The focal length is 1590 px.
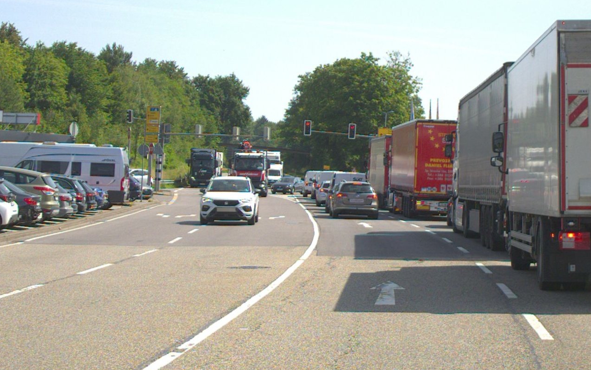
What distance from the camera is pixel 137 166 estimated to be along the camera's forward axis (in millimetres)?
67860

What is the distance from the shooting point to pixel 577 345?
1546 centimetres

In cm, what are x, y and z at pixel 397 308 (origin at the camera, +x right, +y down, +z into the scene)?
(127, 152, 1985)

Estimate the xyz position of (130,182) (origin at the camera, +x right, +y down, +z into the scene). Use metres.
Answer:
(-7.06, -0.10, 67.82)

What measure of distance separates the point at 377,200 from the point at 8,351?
47.0 metres

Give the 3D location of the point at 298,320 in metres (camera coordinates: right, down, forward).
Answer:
(0.03, 1.51, 17.83)

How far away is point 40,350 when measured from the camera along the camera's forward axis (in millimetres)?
14497

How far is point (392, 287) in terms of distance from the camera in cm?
2350

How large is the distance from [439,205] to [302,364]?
4991 centimetres

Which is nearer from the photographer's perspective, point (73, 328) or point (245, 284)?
point (73, 328)

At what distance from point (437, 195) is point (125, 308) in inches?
1746

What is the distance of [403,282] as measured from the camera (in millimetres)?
24944

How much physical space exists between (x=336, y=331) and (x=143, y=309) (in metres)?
3.56

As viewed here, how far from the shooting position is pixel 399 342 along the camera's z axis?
15.4m

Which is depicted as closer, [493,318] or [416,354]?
[416,354]

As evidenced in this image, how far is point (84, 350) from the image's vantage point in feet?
47.7

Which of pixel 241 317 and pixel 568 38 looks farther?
pixel 568 38

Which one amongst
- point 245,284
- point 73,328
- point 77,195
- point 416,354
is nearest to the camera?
point 416,354

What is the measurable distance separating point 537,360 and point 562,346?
1.32m

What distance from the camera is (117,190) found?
61894mm

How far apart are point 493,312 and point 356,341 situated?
3.94 metres

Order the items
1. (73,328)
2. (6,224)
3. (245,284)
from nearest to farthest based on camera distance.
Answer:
(73,328)
(245,284)
(6,224)

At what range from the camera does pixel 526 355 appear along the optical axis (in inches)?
570
